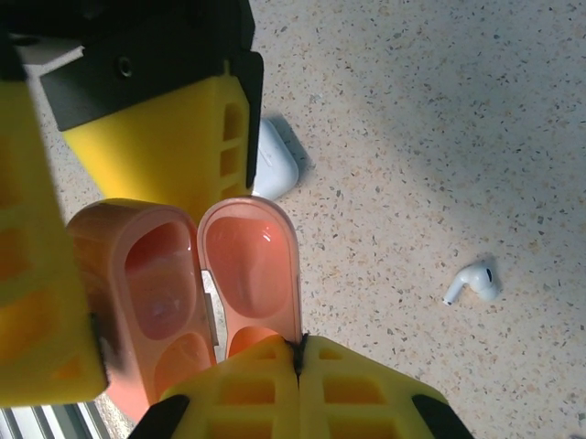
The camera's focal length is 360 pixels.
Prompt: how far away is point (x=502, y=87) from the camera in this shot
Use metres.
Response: about 0.227 m

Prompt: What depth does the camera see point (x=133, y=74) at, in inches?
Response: about 3.5 in

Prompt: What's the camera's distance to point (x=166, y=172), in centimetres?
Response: about 9.6 cm

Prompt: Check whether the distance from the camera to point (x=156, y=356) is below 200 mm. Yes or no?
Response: yes

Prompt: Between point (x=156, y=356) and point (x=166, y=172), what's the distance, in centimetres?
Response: about 4.6 cm

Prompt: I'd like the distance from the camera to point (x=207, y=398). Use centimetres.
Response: about 6.1 cm

